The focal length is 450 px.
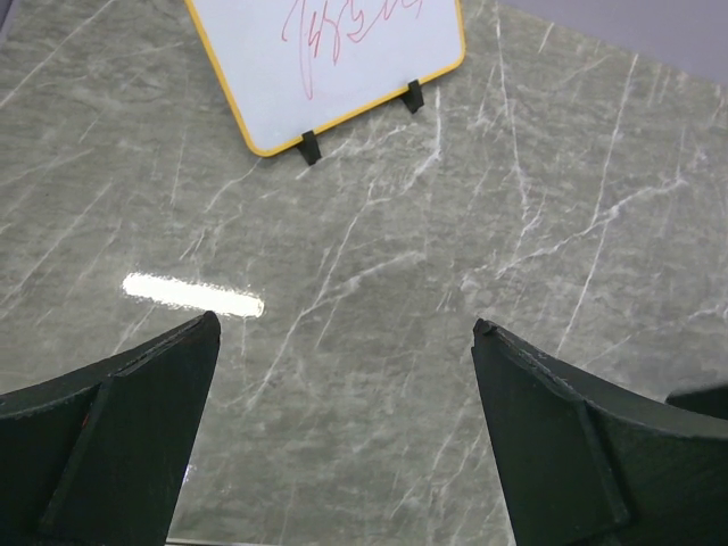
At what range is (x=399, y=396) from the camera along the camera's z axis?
47.2 cm

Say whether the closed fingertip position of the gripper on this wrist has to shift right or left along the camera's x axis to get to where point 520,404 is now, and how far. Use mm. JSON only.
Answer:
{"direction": "right", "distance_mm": 44}

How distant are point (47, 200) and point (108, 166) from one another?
0.06 meters

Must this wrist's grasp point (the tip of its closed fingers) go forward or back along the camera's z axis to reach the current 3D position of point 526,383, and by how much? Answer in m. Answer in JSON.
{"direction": "back", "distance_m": 0.048}

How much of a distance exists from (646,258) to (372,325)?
0.40 m

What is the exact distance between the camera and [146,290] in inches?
16.89

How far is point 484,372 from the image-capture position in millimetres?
135

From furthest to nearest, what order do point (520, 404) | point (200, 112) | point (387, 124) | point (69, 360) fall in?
1. point (387, 124)
2. point (200, 112)
3. point (69, 360)
4. point (520, 404)

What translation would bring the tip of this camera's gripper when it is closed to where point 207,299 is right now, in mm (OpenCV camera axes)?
(-148, 6, 293)

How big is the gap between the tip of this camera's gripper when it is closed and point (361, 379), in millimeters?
328

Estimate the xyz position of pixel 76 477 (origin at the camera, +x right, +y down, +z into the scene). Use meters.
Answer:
(-0.050, 0.035, 0.077)

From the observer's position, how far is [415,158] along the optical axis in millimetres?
536

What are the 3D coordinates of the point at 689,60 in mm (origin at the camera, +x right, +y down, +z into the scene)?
(505, -332, 680)

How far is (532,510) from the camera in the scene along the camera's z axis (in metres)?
0.10

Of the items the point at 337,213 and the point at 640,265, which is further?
the point at 640,265

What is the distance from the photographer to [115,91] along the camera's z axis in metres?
0.46

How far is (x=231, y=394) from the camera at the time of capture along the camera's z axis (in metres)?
0.43

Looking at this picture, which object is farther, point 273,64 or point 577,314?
point 577,314

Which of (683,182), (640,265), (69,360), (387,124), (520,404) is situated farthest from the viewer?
(683,182)

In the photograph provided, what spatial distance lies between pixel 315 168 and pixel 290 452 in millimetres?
300

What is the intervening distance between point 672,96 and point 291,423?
0.73 meters

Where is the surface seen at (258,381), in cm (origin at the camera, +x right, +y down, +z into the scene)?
(-10.2, 10.4, 43.9)

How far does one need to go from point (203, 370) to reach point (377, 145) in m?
0.44

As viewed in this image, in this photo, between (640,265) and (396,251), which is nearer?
(396,251)

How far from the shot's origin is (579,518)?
8.0cm

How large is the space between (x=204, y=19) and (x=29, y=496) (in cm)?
42.4

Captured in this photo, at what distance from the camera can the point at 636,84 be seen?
2.169ft
